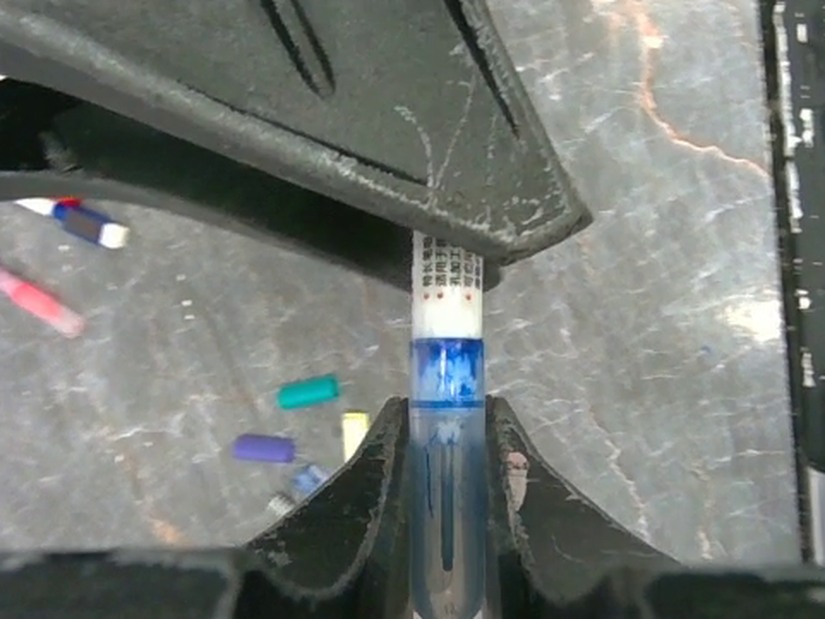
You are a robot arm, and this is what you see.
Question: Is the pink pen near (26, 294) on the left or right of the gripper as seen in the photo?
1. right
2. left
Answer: 2

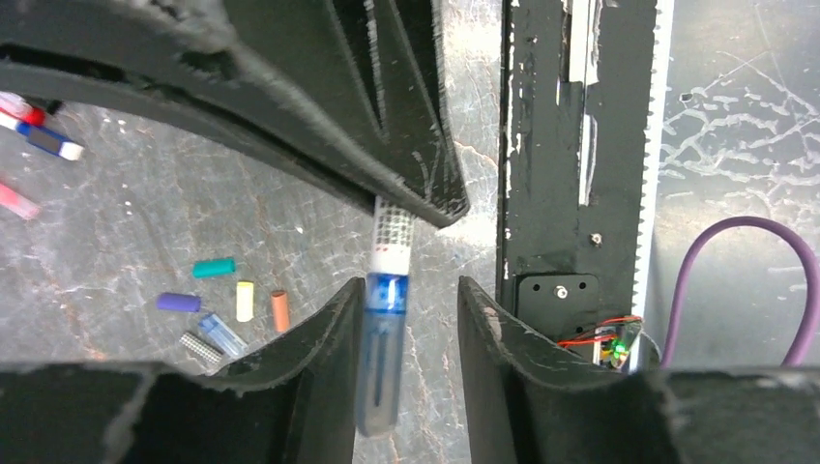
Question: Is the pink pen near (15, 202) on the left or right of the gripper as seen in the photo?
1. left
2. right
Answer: 1

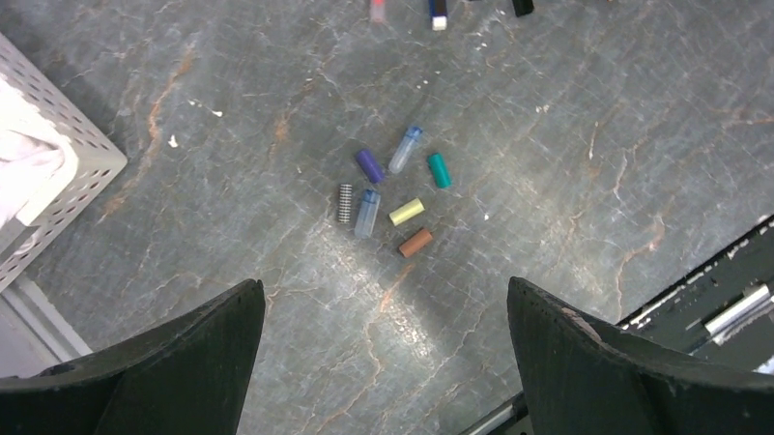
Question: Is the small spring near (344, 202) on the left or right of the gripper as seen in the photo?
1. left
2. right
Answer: 1

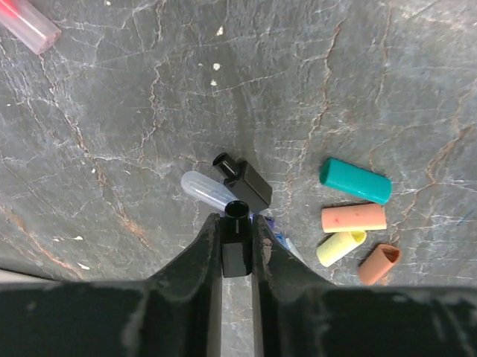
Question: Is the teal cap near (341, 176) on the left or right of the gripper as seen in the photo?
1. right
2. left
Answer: 1

